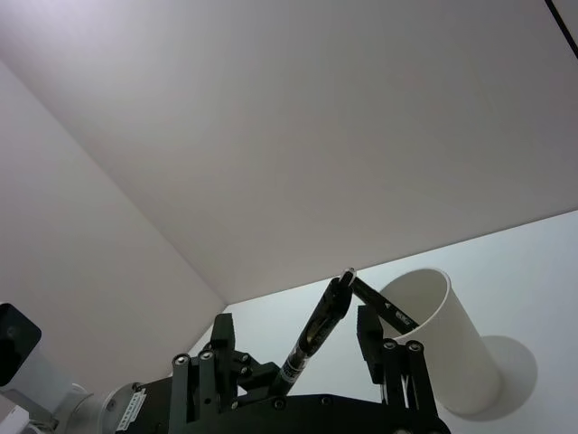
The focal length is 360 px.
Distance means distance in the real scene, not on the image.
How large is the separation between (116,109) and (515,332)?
80.8 centimetres

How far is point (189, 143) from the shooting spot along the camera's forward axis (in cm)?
71.5

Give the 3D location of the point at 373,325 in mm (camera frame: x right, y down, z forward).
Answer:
(39, 49, 162)

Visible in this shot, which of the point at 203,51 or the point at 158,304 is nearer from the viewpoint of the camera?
the point at 203,51

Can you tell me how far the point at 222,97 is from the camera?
0.604 metres

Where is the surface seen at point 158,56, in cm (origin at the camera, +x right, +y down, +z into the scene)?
(-22.7, -28.2, 62.0)

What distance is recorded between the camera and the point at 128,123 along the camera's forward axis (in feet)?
2.538

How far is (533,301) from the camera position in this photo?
36.1cm

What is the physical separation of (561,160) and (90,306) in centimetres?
88.3

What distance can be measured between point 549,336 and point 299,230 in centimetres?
44.7

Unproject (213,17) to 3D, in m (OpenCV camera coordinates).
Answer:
(-0.110, -0.296, 0.523)

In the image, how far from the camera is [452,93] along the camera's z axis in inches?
16.44

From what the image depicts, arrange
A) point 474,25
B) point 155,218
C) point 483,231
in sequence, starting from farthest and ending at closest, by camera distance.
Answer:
point 155,218
point 483,231
point 474,25

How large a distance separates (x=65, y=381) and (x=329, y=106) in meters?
0.442

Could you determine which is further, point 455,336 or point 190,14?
point 190,14

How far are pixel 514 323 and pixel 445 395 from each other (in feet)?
0.371

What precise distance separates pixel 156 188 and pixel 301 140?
465mm

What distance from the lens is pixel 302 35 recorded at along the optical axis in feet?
1.546

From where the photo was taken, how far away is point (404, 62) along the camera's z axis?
1.397ft

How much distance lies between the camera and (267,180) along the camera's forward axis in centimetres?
66.5

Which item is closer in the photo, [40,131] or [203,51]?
[203,51]

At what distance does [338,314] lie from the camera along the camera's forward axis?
7.21 inches

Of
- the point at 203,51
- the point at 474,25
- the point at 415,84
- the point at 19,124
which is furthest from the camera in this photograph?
the point at 19,124
